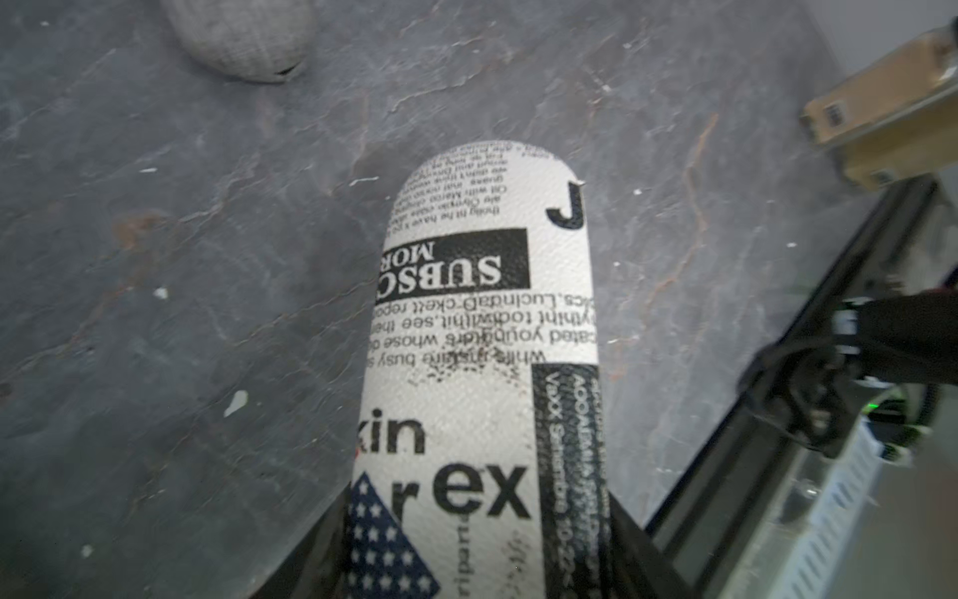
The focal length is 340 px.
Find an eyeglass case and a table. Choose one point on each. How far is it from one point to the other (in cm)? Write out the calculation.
Eyeglass case: at (488, 311), depth ≈ 8.1 cm
Table: at (155, 259), depth ≈ 14.6 cm
Offset in the image plane ≈ 14.4 cm
Depth offset = 14.6 - 8.1 = 6.5 cm
Straight-line distance = √(offset in the image plane² + depth offset²) = √(14.4² + 6.5²) = 15.8 cm
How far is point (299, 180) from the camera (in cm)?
17.0
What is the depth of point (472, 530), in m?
0.07
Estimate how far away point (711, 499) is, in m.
0.22
